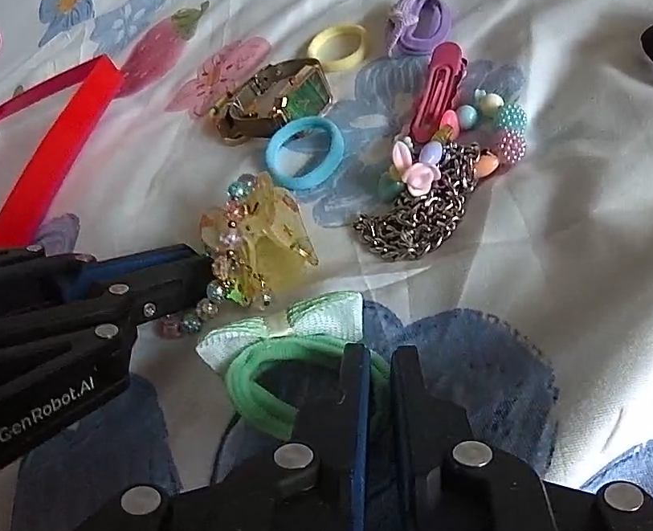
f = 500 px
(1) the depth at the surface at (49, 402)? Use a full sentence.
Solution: Judging by eye, the surface at (49, 402) is 4.0 inches from the camera.
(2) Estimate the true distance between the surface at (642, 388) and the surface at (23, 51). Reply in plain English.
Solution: Straight-line distance, the surface at (642, 388) to the surface at (23, 51): 30.5 inches.
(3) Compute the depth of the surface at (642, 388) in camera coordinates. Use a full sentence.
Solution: Looking through the camera, the surface at (642, 388) is about 3.6 inches away.
